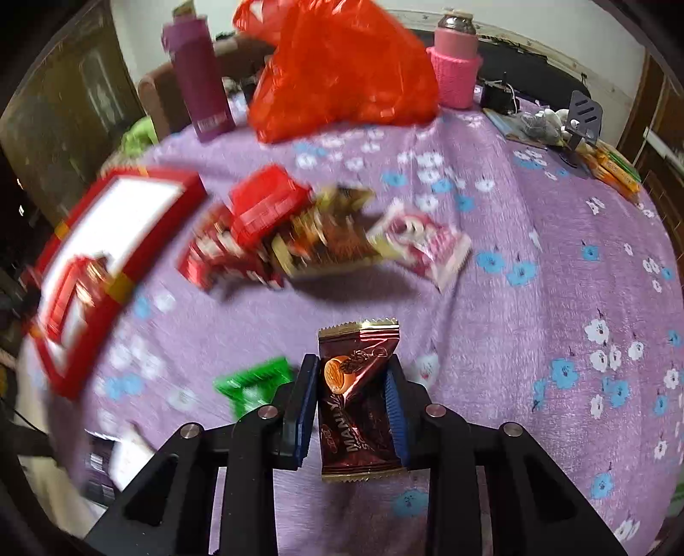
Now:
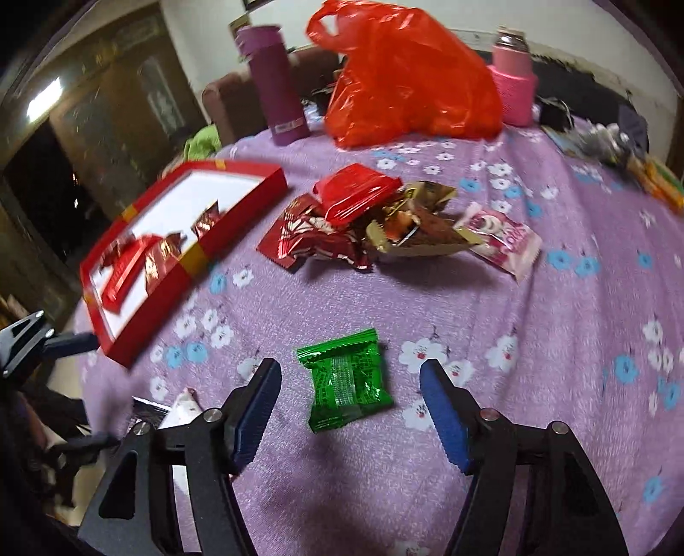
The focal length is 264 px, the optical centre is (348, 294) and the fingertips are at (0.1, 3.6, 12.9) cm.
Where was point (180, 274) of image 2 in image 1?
[108, 302]
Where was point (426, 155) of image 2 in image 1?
[350, 148]
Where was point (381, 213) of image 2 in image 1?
[290, 227]
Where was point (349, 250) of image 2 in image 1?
[258, 269]
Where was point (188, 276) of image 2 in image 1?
[114, 301]
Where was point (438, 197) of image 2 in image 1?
[352, 201]
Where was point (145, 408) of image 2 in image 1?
[98, 440]
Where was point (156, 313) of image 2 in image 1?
[93, 343]
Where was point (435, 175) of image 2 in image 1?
[357, 171]
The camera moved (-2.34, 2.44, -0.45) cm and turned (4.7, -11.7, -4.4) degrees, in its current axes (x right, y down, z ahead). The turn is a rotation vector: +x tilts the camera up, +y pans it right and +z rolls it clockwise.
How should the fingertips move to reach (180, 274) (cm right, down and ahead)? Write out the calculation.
Match in image 1: (108, 302)
Lens distortion: noticeable, but triangulation still works here
With the camera's turn undone = (108, 302) rotated by (-4.7, 11.7, 4.4) degrees = (191, 307)
Shift in y = 307 − 274 = 33 px
Pixels from centre = 307 − 294 = 13 px
Depth = (focal length × move down − pixels from centre × move ahead) / shift = (264 × 2.44 − 13 × (-0.45)) / 33 = (644.16 − (-5.85)) / 33 = 650.01 / 33 = 19.7 cm
Right of the camera ≈ -14.8 cm
Down from the camera ≈ -1.8 cm
Offset = (right, down, depth) − fingertips = (-14.8, -1.8, 19.7) − (0.1, 3.6, 12.9) = (-14.9, -5.4, 6.8) cm
Would the fingertips close on that exact spot? no
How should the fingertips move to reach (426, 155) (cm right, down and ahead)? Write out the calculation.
Match in image 1: (350, 148)
Lens distortion: too large to triangulate
Depth ≈ 26.6 cm
Right of the camera ≈ 9.0 cm
Down from the camera ≈ -16.1 cm
Offset = (right, down, depth) − fingertips = (9.0, -16.1, 26.6) − (0.1, 3.6, 12.9) = (8.9, -19.7, 13.7) cm
Would the fingertips close on that exact spot? no
